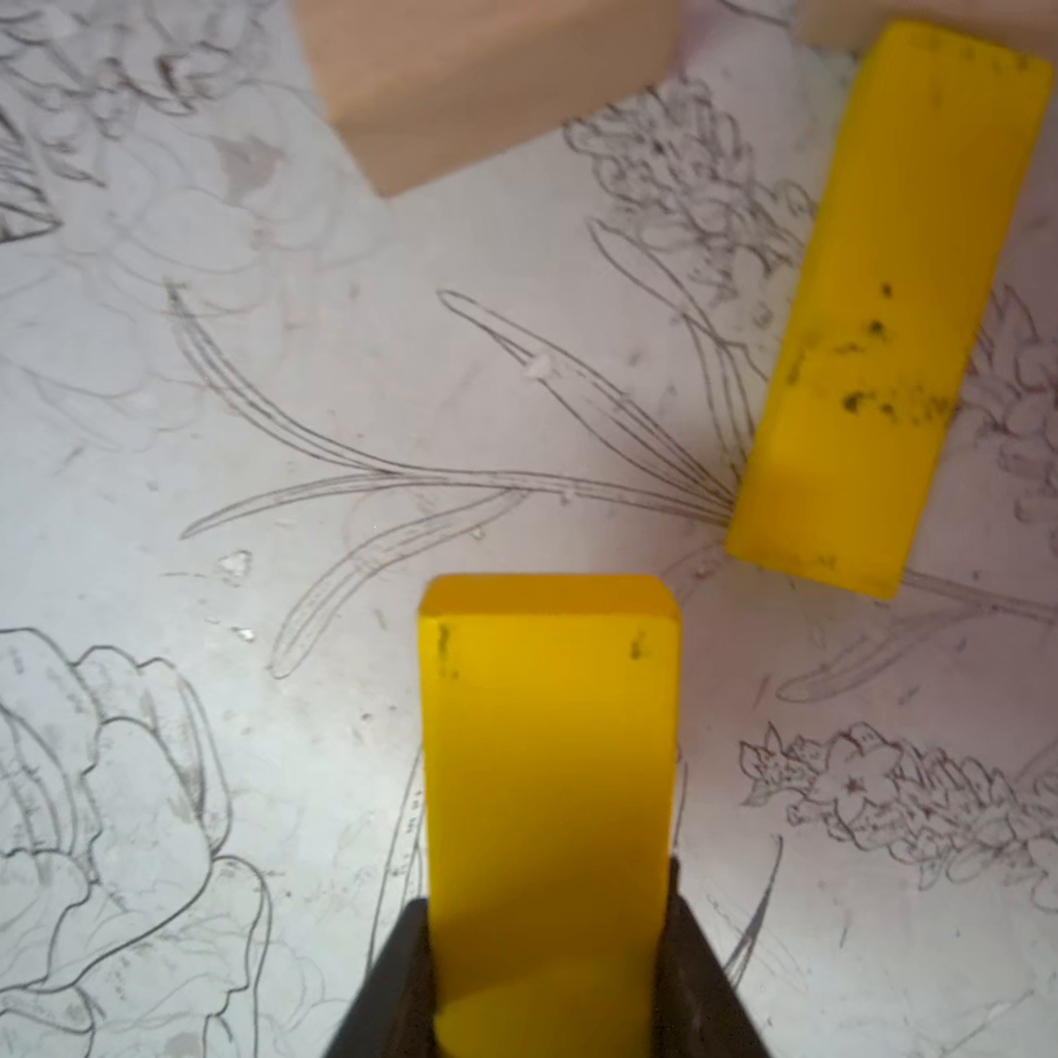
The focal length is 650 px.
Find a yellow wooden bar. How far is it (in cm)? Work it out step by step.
Position in the image: (947, 106)
Edges: (800, 281), (975, 334)
Size in pixels = √((975 - 800)² + (334 - 281)²) = 183 px
Actual size ≈ 3.2 cm
Depth = focal length · actual size / size in pixels = 650 · 3.2 / 183 = 11.4 cm
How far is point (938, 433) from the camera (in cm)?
11.9
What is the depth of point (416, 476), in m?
0.14
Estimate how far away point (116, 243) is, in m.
0.13
